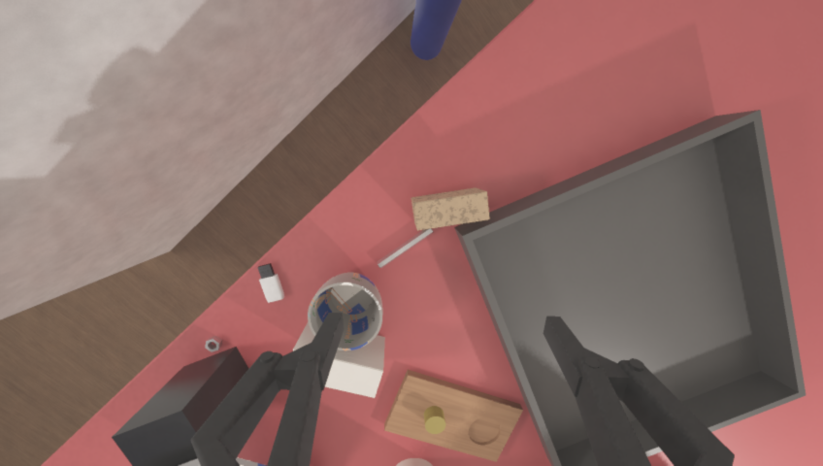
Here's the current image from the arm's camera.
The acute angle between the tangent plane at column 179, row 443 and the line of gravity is 90 deg.
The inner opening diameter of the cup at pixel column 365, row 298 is 5.9 cm.
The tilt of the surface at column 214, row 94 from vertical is 0 deg.
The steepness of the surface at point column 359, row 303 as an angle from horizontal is 0 deg.
